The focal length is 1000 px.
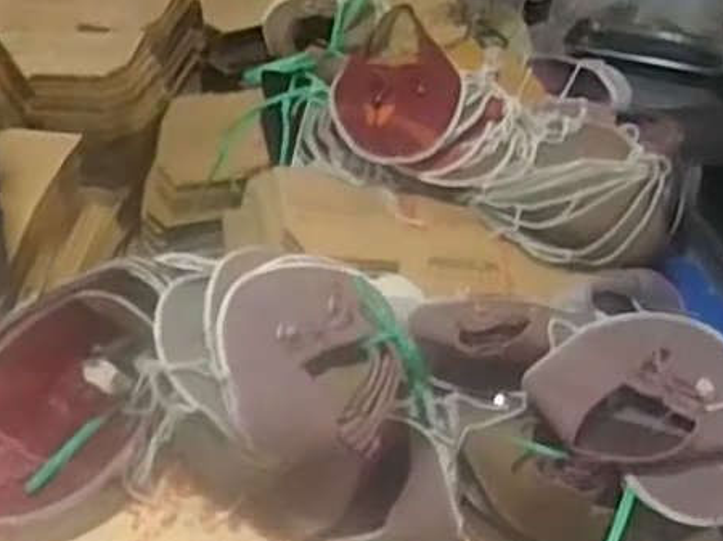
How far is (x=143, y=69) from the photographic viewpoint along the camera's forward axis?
1.44 metres

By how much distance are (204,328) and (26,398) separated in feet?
0.59

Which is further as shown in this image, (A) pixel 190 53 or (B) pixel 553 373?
(A) pixel 190 53

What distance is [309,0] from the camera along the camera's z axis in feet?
5.00

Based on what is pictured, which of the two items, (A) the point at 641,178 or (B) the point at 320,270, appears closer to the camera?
(B) the point at 320,270

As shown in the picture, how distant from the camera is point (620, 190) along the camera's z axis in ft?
3.64

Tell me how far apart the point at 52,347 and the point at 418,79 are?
53.4 centimetres

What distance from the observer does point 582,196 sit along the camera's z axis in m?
1.11

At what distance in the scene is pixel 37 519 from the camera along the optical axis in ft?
2.58

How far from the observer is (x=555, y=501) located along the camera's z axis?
0.77 meters

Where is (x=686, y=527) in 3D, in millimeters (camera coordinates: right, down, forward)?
(259, 205, 792)

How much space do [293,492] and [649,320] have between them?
0.35 meters

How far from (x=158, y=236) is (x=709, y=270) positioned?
0.81m

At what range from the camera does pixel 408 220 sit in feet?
3.77

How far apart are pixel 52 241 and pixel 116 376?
0.31 metres

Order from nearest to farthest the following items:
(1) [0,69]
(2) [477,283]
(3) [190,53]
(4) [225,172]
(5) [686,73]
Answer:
(2) [477,283] < (1) [0,69] < (4) [225,172] < (3) [190,53] < (5) [686,73]

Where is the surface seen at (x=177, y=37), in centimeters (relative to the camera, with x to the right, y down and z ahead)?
(-31.9, -40.5, 173.0)

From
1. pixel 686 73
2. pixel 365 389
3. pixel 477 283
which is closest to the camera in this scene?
pixel 365 389

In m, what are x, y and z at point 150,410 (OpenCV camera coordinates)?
(-0.172, 0.114, 0.820)

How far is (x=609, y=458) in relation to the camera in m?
0.77

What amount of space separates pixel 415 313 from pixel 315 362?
0.16 metres

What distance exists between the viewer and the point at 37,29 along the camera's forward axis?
5.178ft

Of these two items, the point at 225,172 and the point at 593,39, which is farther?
the point at 593,39
